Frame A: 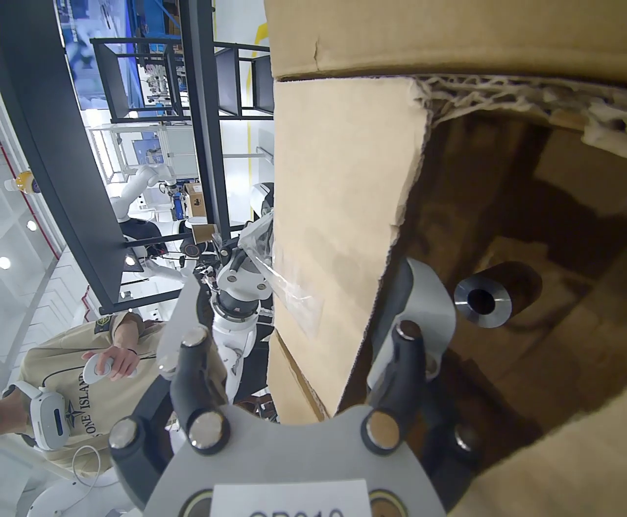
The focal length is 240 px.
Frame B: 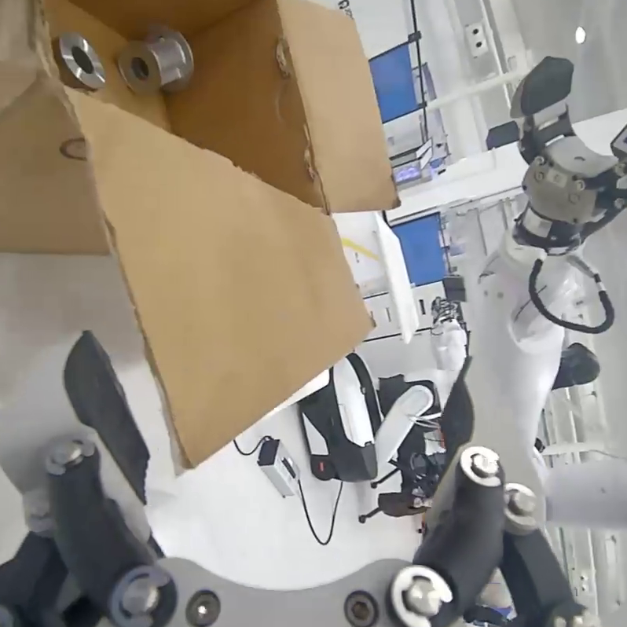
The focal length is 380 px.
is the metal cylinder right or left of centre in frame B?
Left
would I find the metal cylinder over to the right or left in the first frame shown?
Right
